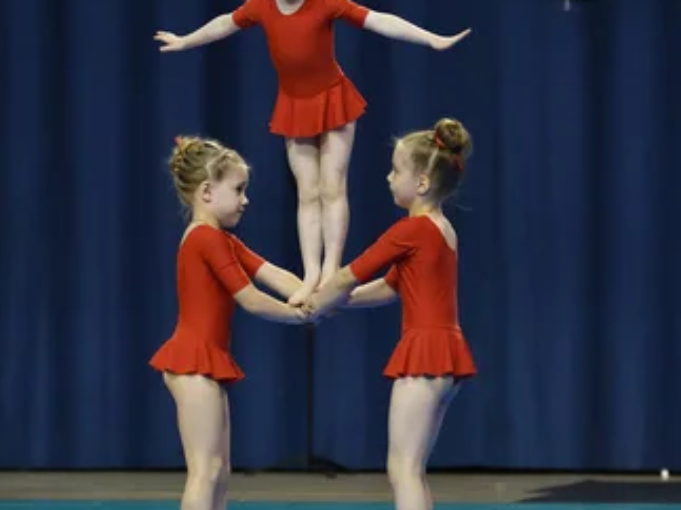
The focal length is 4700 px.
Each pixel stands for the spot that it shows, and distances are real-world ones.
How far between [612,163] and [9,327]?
3.06 meters

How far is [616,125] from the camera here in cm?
2178

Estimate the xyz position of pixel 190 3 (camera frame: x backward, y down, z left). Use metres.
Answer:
(-22.28, -1.19, 0.71)

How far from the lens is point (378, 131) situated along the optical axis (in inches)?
866

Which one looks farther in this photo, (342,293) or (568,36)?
(568,36)

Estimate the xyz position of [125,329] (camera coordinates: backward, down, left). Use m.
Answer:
(-22.42, 0.36, 1.03)

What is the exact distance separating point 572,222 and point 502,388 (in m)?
0.85

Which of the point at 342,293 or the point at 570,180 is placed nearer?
the point at 342,293

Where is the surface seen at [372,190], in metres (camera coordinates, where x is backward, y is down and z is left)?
(-22.04, -0.30, -0.15)

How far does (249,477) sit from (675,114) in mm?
2609

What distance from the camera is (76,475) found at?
73.3 feet

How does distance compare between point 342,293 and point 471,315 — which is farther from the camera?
point 471,315

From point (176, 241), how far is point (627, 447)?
2397 millimetres

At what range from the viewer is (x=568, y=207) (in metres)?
21.9

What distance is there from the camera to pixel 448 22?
22.0 m

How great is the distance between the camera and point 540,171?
21.9 metres

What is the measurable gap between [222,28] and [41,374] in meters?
10.7

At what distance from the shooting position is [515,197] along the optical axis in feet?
71.9

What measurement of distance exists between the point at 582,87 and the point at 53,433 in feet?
10.1

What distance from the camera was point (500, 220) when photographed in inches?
864

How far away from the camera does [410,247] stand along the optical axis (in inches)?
481
